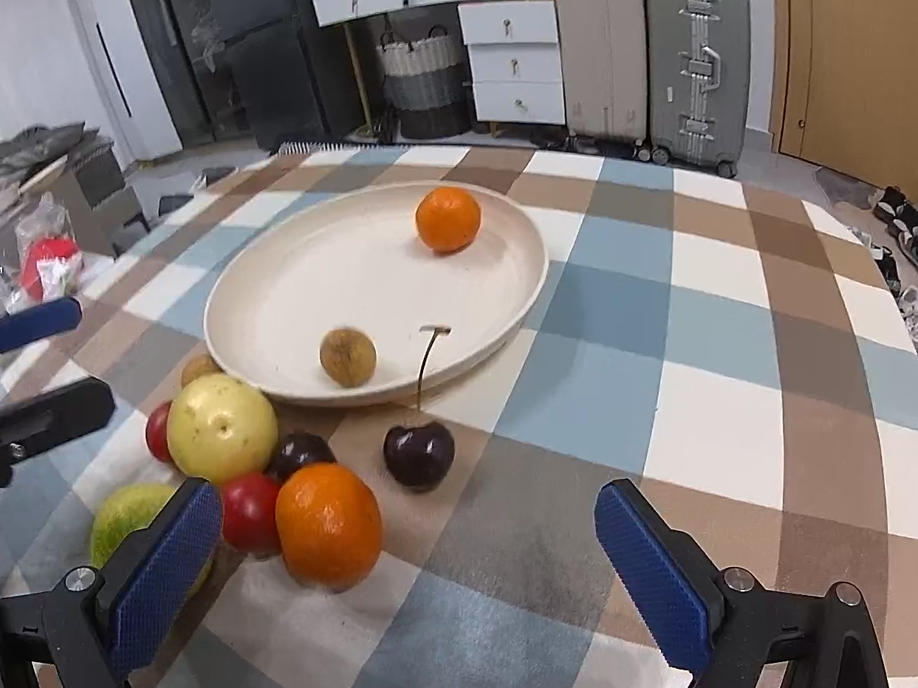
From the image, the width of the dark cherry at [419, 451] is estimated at 2.9 centimetres.
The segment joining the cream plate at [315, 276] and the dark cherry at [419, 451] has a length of 18.4 centimetres.
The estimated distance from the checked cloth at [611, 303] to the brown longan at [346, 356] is 15.7 centimetres.
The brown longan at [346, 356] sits 22.5 centimetres from the camera.
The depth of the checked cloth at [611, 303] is 25.1 centimetres.
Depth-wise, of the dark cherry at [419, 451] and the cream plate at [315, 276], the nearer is the dark cherry.
